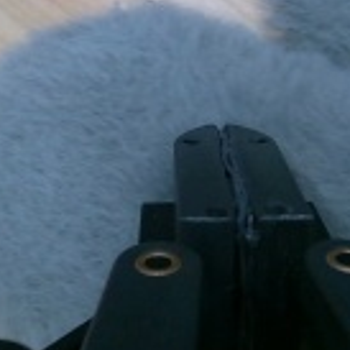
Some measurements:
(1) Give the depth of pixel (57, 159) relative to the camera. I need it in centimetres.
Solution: 11.9
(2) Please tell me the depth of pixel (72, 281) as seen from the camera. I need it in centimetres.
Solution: 10.1
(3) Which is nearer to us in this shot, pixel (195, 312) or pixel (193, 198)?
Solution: pixel (195, 312)
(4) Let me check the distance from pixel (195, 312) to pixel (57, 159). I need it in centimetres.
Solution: 6.6
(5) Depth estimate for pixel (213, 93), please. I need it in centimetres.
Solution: 12.5
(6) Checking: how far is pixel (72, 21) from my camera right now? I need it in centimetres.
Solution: 14.6
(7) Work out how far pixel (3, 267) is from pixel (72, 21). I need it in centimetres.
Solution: 7.1
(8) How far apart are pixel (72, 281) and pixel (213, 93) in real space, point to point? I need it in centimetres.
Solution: 5.2
